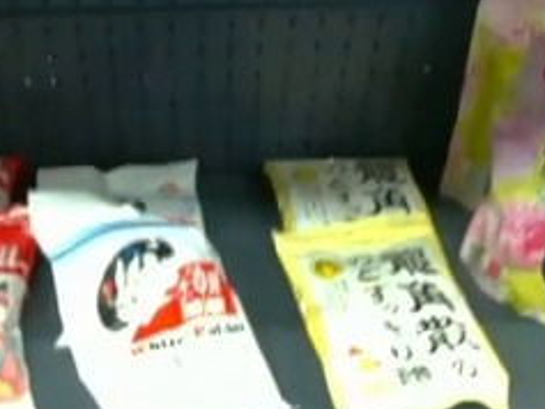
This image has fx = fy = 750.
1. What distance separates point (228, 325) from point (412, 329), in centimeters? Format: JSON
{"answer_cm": 12.9}
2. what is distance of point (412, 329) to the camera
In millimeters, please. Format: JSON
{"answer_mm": 523}
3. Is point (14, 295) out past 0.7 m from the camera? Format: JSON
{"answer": false}
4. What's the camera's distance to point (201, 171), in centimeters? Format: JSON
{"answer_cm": 66.0}
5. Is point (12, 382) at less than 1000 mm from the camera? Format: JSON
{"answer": true}
